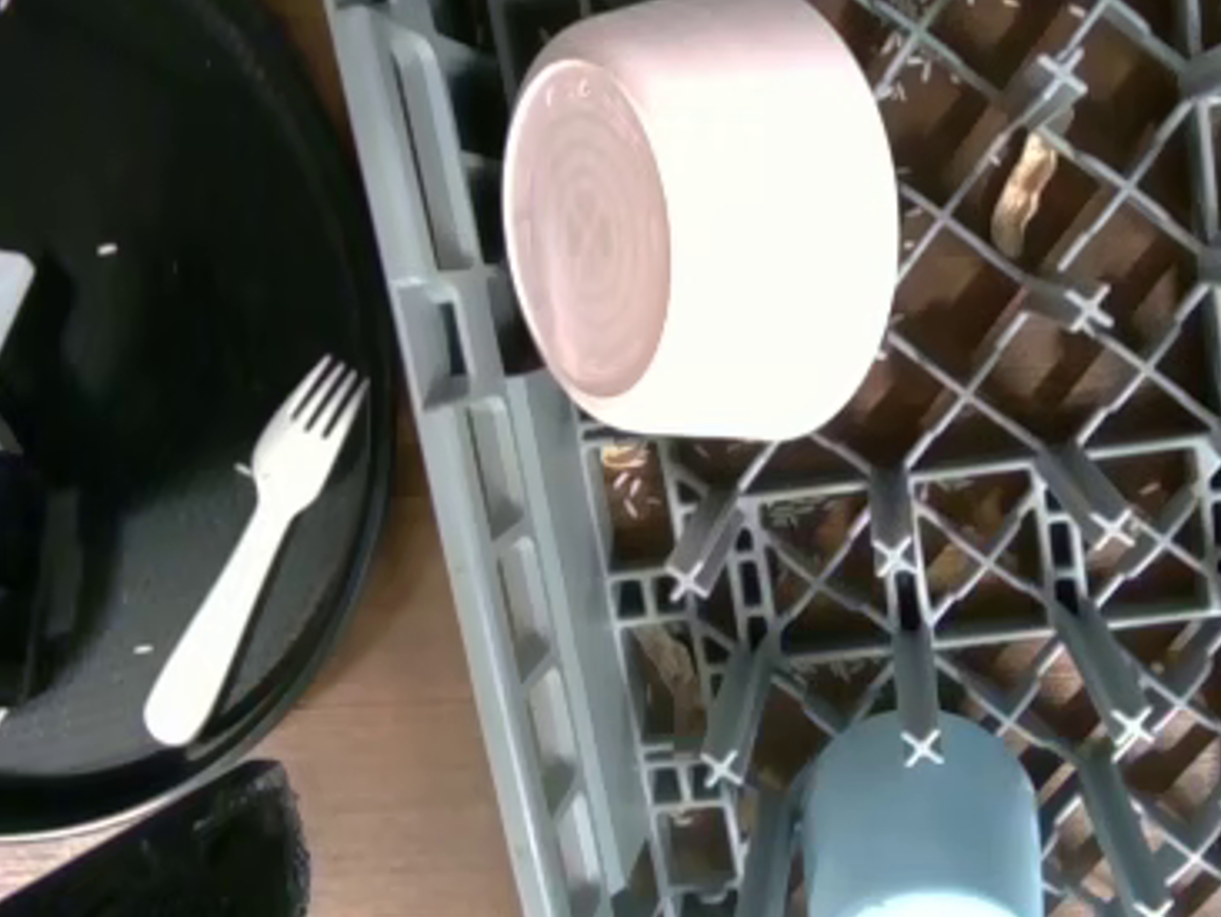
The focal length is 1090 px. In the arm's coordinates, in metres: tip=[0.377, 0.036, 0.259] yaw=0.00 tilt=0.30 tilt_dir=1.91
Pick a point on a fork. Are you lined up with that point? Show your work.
Fork: at (308, 428)
Spot straight below the gripper: (839, 418)
Error right in the image ≈ -0.180 m
Error up in the image ≈ -0.007 m
Image right, in the arm's axes = (cos(yaw), sin(yaw)) = (cos(0.00), sin(0.00)) = (1.000, 0.000)
Image up, in the arm's axes = (-sin(yaw), cos(yaw)) = (0.000, 1.000)
Move = error right × image right + error up × image up = -0.180 × (1.000, 0.000) + (-0.007) × (0.000, 1.000) = (-0.180, -0.007) m
New position = tip + move = (0.377, 0.036) + (-0.180, -0.007) = (0.197, 0.029) m
Length of the move = √((-0.180)² + (-0.007)²) = 0.180 m
Lined up (within 0.02 m)? 0.180 ≥ 0.02, so no
